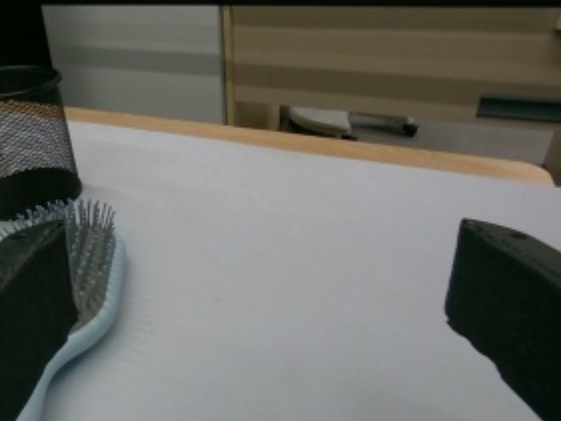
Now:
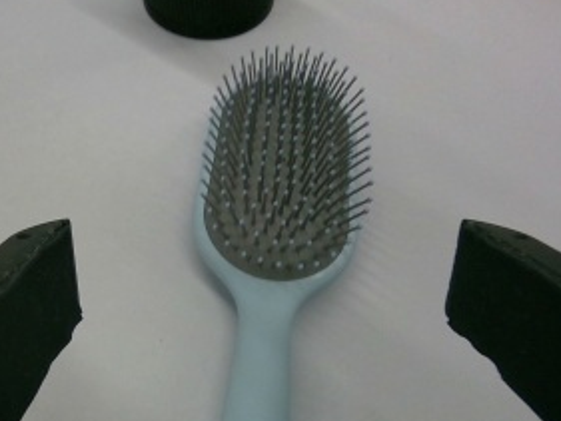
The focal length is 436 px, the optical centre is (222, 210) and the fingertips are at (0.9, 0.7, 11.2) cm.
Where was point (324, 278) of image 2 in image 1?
[82, 343]
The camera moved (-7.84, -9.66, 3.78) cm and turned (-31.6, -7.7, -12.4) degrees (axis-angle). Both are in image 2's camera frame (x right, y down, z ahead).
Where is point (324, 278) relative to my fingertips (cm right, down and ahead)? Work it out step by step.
In image 1: (82, 343)
Lens distortion: small
With the camera's turn undone = (82, 343) rotated by (31.6, 7.7, 12.4) degrees = (147, 71)
Disparity in y = 71 - 278 = -207 px
Pixels from centre = 71 - 210 = -139 px
Depth = (focal length * move down - pixels from centre * move ahead) / disparity = (436 * (-9.66) - (-139) * 3.78) / (-207) = (-4211.76 - (-525.42)) / (-207) = -3686.34 / (-207) = 17.8 cm
Right of the camera = (x - centre x) * depth / focal length = (324 - 222) * 17.8 / 436 = 4.2 cm
Down from the camera = (y - centre y) * depth / focal length = (278 - 210) * 17.8 / 436 = 2.8 cm
From the fingertips = (right, down, depth) - fingertips = (4.2, 2.8, 17.8) - (0.9, 0.7, 11.2) = (3.3, 2.1, 6.6) cm
Between the fingers? no
